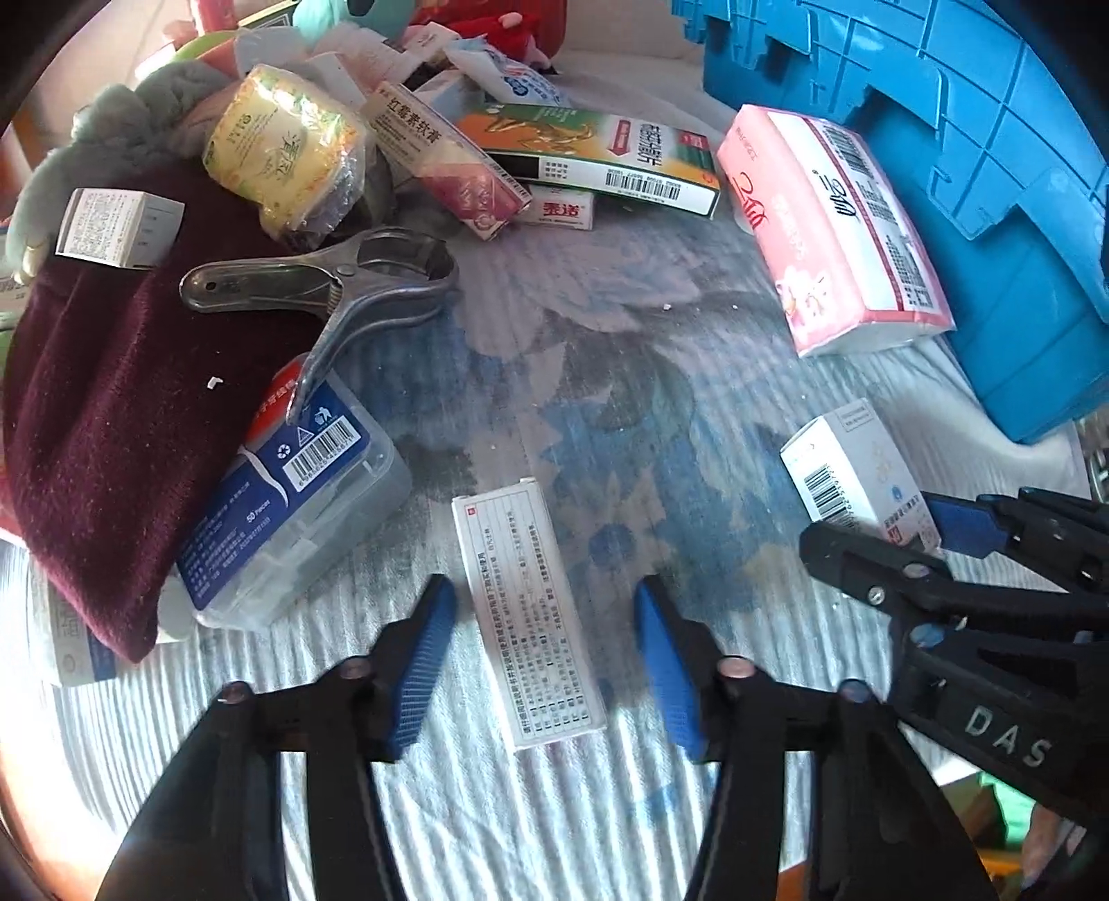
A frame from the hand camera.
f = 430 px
### Check whether the width of the white box at (x=537, y=655) is under 5 centimeters. (yes/no)
Yes

### Tell me the distance from the viewpoint to the pink tissue pack at (x=857, y=283).
11.3 centimeters

